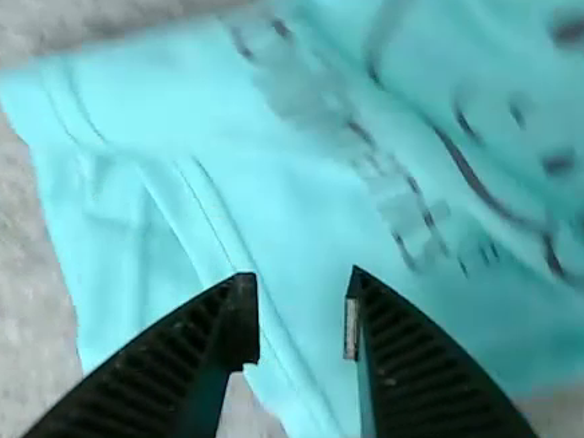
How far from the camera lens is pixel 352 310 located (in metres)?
0.122

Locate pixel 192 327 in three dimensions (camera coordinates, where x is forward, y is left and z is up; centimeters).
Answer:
(11.1, 1.8, -2.0)

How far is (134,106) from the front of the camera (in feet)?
0.513

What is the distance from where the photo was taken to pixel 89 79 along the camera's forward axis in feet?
0.509

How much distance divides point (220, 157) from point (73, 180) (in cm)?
4.7

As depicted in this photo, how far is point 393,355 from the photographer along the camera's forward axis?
10.3cm

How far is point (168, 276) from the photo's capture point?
183mm

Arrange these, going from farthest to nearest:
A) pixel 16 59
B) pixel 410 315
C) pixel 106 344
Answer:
1. pixel 106 344
2. pixel 16 59
3. pixel 410 315

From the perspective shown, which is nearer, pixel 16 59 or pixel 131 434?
pixel 131 434

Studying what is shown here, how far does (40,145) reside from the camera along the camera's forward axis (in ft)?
0.555

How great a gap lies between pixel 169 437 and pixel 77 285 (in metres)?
0.112

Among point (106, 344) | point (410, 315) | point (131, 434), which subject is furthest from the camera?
point (106, 344)

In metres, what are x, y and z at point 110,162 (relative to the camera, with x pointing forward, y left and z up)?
(0.171, 0.052, 0.016)

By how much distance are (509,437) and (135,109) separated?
0.116m

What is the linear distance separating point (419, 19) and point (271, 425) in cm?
14.3

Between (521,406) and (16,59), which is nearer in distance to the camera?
(16,59)

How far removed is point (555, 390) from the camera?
213mm

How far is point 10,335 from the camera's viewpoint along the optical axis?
0.654 ft

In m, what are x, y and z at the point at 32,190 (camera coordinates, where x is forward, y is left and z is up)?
(0.178, 0.076, 0.008)

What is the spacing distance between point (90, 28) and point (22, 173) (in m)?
0.048

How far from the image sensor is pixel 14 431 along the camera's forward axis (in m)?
0.216

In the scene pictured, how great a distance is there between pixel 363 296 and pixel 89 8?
105 millimetres

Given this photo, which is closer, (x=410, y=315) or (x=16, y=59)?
(x=410, y=315)
